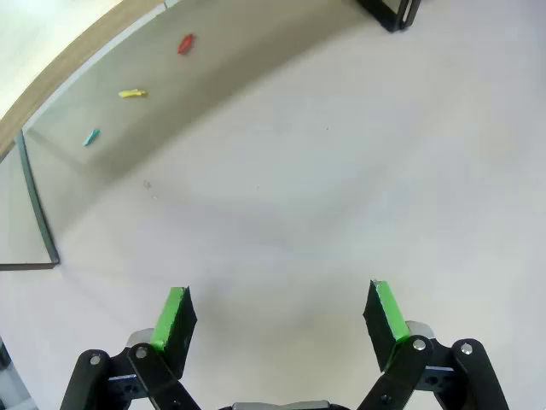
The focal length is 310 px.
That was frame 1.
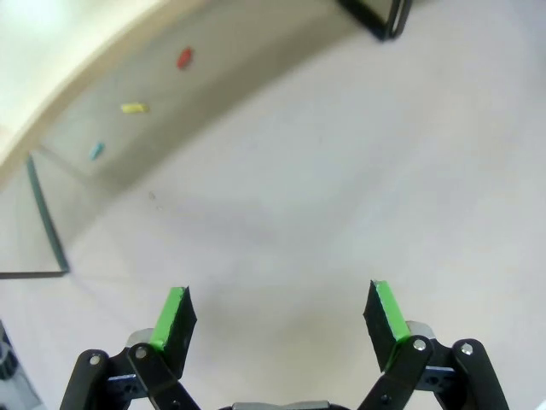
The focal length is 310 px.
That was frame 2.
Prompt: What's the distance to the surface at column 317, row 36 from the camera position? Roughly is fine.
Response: Roughly 27 centimeters

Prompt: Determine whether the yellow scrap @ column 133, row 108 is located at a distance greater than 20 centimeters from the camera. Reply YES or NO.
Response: YES

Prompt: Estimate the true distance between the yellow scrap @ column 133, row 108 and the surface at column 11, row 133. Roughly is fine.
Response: Roughly 18 centimeters

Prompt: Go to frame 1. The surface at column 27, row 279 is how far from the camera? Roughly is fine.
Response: Roughly 27 centimeters

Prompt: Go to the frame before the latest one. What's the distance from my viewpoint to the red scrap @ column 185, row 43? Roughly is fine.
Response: Roughly 26 centimeters

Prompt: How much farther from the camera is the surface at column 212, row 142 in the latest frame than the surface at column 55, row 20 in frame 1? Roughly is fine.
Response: 17 centimeters

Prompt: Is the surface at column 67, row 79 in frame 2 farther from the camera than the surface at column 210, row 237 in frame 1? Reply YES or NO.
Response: NO

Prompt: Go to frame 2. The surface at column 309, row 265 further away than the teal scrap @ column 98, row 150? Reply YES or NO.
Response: NO

